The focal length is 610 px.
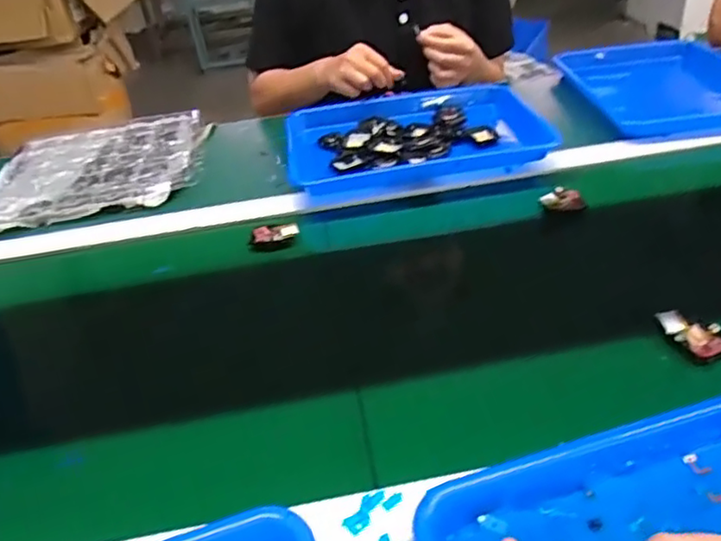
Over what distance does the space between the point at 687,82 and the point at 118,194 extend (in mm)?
886

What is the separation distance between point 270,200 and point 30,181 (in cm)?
34.4

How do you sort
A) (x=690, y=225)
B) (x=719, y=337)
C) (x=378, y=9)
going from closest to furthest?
(x=719, y=337) < (x=378, y=9) < (x=690, y=225)

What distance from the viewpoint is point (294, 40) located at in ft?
3.167

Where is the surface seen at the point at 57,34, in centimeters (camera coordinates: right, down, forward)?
(-83.0, -64.7, 170.0)

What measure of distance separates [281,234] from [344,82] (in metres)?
0.319

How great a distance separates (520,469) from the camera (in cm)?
40.0

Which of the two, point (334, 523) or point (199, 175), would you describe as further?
point (199, 175)

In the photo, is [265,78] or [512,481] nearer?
[512,481]

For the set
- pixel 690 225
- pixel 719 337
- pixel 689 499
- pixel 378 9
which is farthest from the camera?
pixel 690 225

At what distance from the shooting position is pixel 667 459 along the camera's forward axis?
15.63 inches

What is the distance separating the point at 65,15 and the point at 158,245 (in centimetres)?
133.4

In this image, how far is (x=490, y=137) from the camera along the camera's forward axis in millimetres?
779

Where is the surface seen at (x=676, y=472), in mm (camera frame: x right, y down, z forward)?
(204, 130, 390)

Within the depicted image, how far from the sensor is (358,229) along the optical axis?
2.314 feet

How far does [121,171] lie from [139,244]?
0.655 feet

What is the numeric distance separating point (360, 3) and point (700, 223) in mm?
760

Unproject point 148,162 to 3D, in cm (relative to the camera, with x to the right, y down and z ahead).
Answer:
(-28.7, -14.6, 83.9)

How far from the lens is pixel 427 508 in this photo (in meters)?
0.363

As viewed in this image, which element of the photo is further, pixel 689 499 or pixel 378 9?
pixel 378 9

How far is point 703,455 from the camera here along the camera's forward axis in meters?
0.394

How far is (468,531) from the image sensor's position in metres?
0.376

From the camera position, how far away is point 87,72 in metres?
1.798
